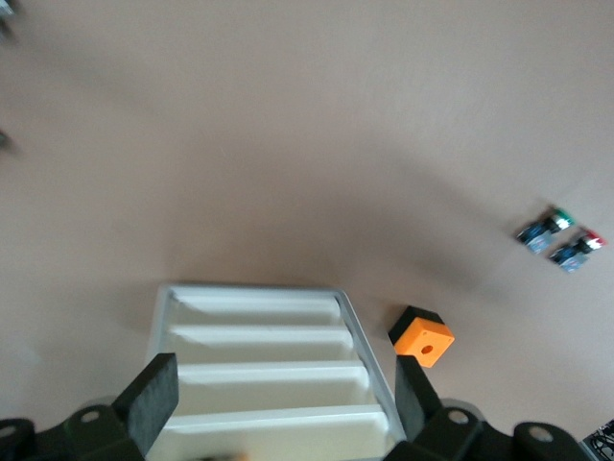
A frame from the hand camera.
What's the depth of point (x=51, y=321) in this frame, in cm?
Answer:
55.7 cm
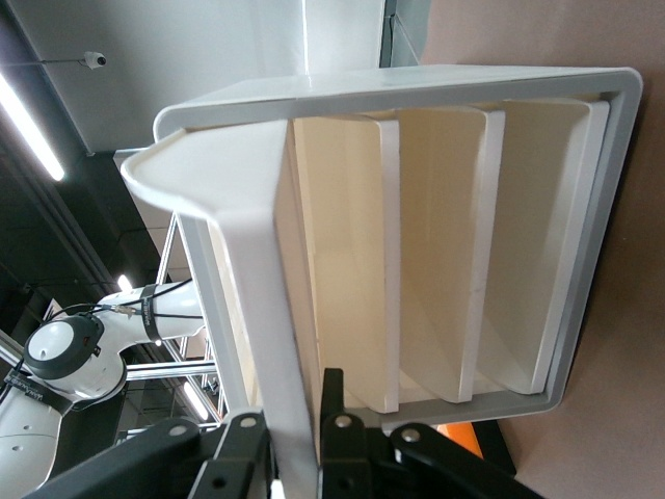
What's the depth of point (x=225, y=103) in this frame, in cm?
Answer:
22.8 cm
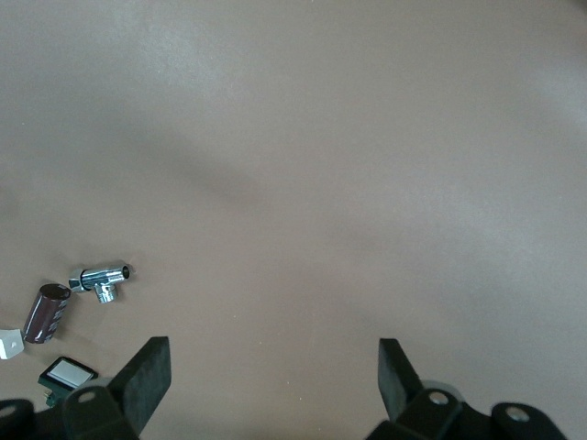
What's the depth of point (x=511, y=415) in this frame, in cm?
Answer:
9.6 cm
